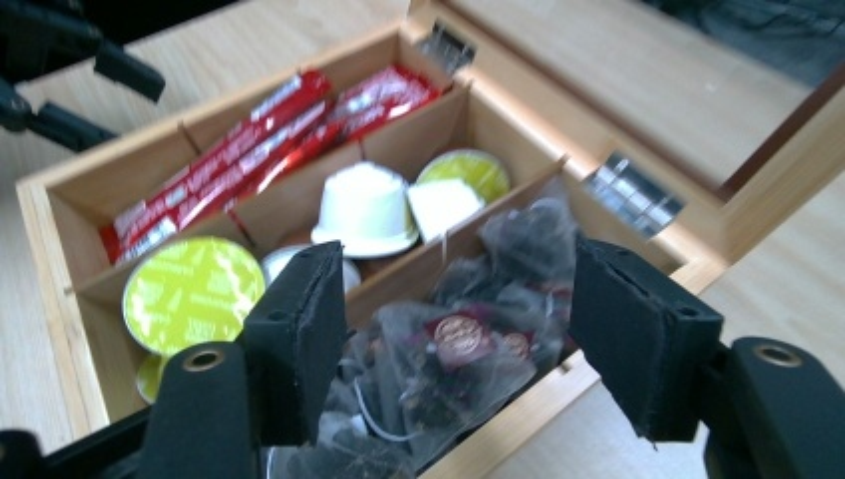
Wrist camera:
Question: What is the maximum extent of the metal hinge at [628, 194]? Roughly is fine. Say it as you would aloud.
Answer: four centimetres

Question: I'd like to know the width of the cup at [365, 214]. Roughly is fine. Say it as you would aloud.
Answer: four centimetres

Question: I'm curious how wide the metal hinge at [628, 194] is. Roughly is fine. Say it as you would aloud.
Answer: two centimetres

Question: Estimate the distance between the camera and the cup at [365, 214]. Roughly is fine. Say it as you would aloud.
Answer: twenty centimetres

